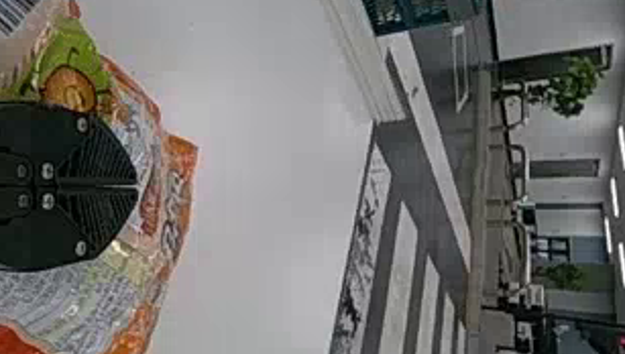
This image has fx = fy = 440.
Judging by eye, point (446, 190) is 513 centimetres from the camera.
Of point (469, 110) and point (371, 312), the camera is farther from point (469, 110).
From the viewpoint of this photo, point (106, 33) is 26 centimetres away.
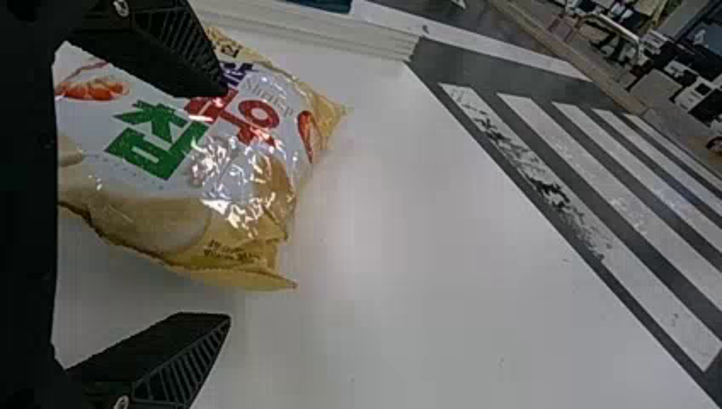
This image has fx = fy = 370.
Judging by eye, point (358, 331) is 25 centimetres from the camera.
Of point (544, 287) and point (74, 331), the camera is farther from point (544, 287).
From the viewpoint of this photo, point (545, 152) is 273 centimetres away.
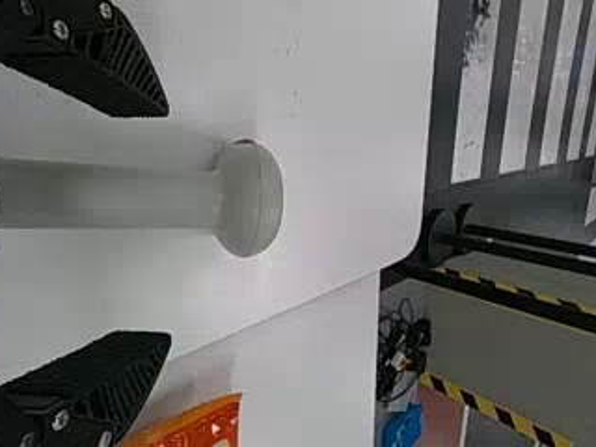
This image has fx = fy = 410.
Judging by eye, point (421, 392) is 248 centimetres from the camera.
Of point (522, 216) and point (54, 252), the camera is farther from point (522, 216).
From the viewpoint of this photo, point (127, 207) is 19 centimetres away.
